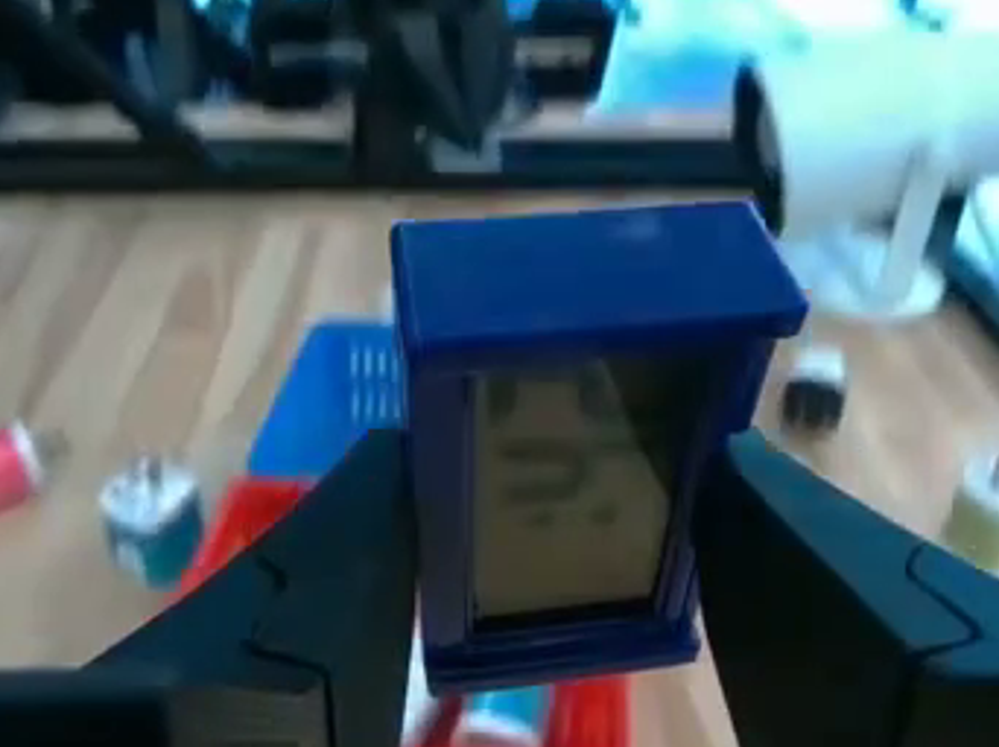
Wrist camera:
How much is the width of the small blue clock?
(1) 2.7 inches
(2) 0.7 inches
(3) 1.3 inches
3
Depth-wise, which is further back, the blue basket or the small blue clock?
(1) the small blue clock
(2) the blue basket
2
